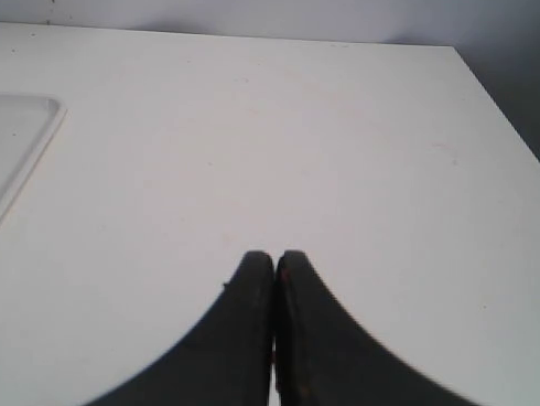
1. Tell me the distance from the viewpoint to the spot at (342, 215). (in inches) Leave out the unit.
16
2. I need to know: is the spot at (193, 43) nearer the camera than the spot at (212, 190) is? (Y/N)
N
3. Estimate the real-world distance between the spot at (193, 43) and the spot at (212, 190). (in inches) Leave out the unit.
11
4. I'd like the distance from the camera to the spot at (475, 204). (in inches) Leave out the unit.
17
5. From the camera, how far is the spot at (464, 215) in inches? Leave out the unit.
17
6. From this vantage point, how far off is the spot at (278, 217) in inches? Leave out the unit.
16
